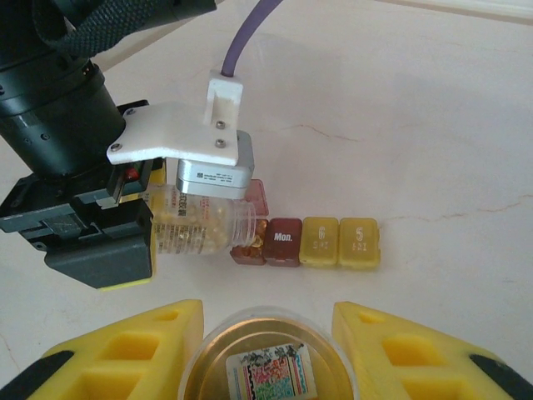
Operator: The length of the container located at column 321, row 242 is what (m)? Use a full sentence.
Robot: Judging from the image, the container located at column 321, row 242 is about 0.040 metres long.
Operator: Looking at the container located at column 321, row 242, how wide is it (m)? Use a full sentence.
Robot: To fit around the container located at column 321, row 242, the fingers should spread 0.029 metres.
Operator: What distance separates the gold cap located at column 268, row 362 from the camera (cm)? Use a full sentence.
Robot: The gold cap located at column 268, row 362 sits 7.4 centimetres from the camera.
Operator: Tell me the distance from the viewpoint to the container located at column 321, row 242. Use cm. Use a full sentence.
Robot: The camera is separated from the container located at column 321, row 242 by 25.2 centimetres.
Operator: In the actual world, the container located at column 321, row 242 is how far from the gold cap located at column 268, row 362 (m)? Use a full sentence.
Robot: The actual distance between the container located at column 321, row 242 and the gold cap located at column 268, row 362 is close to 0.183 metres.
